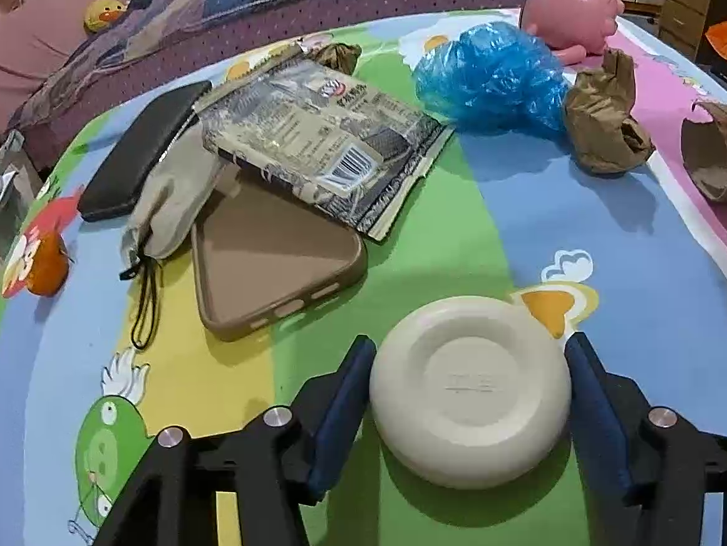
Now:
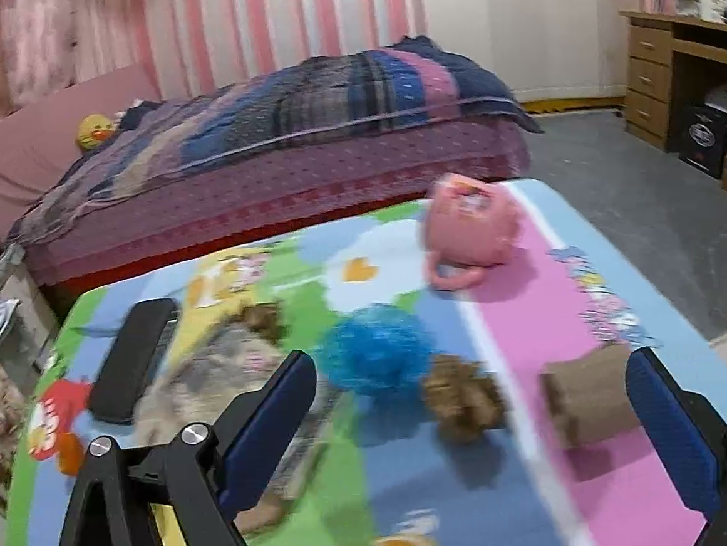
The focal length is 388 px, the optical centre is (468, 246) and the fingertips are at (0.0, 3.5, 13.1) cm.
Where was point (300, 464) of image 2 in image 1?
[394, 198]
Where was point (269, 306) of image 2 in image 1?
[348, 47]
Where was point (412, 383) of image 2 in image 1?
[543, 107]
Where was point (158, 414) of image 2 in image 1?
[174, 167]
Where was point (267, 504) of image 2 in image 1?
[346, 248]
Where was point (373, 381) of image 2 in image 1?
[497, 94]
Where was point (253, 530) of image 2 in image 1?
[326, 285]
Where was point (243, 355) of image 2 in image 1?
[318, 82]
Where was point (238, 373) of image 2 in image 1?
[313, 96]
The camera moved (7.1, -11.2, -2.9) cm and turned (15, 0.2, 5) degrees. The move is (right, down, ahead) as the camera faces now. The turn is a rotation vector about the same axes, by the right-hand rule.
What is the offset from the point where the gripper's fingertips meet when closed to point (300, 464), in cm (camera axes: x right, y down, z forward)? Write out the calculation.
Same point in image 1: (394, 198)
Lens distortion: too large to triangulate
Depth ≈ 20.0 cm
Right of the camera ≈ -10.6 cm
Down from the camera ≈ 13.7 cm
From the fingertips = (right, down, depth) - fingertips = (-10.6, 13.7, 20.0) - (0.0, 3.5, 13.1) = (-10.6, 10.2, 6.9) cm
Between the fingers? no
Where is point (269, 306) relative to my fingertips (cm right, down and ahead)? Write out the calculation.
Same point in image 1: (348, 47)
Lens distortion: too large to triangulate
Depth ≈ 28.2 cm
Right of the camera ≈ -16.1 cm
Down from the camera ≈ 4.9 cm
From the fingertips = (right, down, depth) - fingertips = (-16.1, 4.9, 28.2) - (0.0, 3.5, 13.1) = (-16.1, 1.4, 15.1) cm
Between the fingers? no
